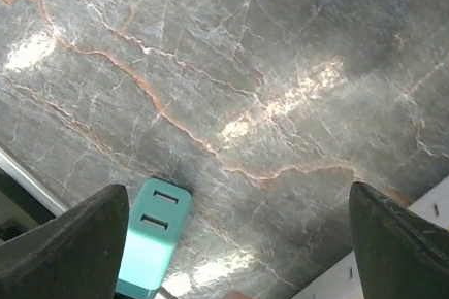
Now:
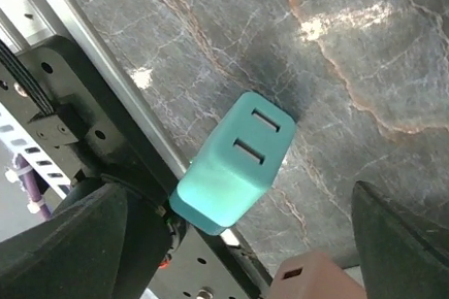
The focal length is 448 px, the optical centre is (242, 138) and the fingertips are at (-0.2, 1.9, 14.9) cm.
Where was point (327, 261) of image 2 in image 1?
[248, 298]
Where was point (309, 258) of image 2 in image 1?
[227, 298]
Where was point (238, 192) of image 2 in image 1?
[153, 253]
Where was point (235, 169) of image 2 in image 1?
[145, 236]
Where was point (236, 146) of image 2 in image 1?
[144, 220]
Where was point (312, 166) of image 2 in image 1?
[216, 226]
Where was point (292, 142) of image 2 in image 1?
[193, 210]
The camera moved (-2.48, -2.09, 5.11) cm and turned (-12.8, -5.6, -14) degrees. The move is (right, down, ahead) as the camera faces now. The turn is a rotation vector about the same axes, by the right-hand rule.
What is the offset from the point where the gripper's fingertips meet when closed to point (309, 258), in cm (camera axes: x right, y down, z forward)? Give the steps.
Same point in image 1: (227, 298)
Lens distortion: small
Without the rotation = (227, 298) rotated by (12.8, 5.6, 14) degrees = (246, 190)
Parallax in y = 190 - 258 = -68 px
Pixels from centre = 190 - 138 = 52 px
Depth = (focal length · move down - pixels from centre · move ahead) / parallax = (448 · (-2.09) - 52 · 5.11) / (-68) = (-936.32 - 265.72) / (-68) = -1202.04 / (-68) = 17.7 cm
Right of the camera = (x - centre x) · depth / focal length = (309 - 242) · 17.7 / 448 = 2.6 cm
Down from the camera = (y - centre y) · depth / focal length = (258 - 138) · 17.7 / 448 = 4.7 cm
Offset = (right, down, depth) - fingertips = (2.6, 4.7, 17.7) - (-0.2, 1.9, 14.9) = (2.8, 2.8, 2.8) cm
Between the fingers? no
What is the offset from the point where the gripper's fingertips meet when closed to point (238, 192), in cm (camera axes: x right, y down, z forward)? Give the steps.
Same point in image 1: (153, 253)
Lens distortion: small
Without the rotation = (153, 253) rotated by (12.8, 5.6, 14) degrees = (187, 132)
Parallax in y = 132 - 192 = -60 px
Pixels from centre = 132 - 138 = -6 px
Depth = (focal length · move down - pixels from centre · move ahead) / parallax = (448 · (-2.09) - (-6) · 5.11) / (-60) = (-936.32 - (-30.66)) / (-60) = -905.66 / (-60) = 15.1 cm
Right of the camera = (x - centre x) · depth / focal length = (238 - 242) · 15.1 / 448 = -0.1 cm
Down from the camera = (y - centre y) · depth / focal length = (192 - 138) · 15.1 / 448 = 1.8 cm
Offset = (right, down, depth) - fingertips = (-0.1, 1.8, 15.1) - (-0.2, 1.9, 14.9) = (0.1, -0.1, 0.2) cm
Between the fingers? yes
